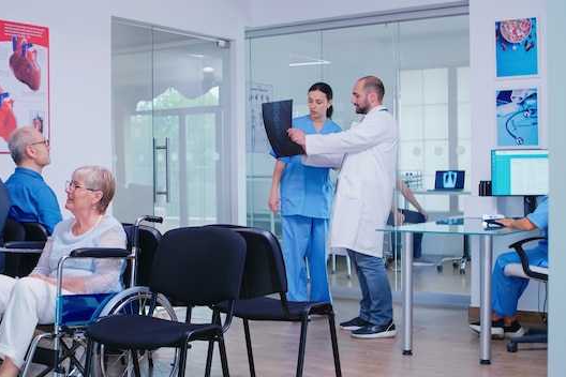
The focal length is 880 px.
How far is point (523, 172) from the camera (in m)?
5.277
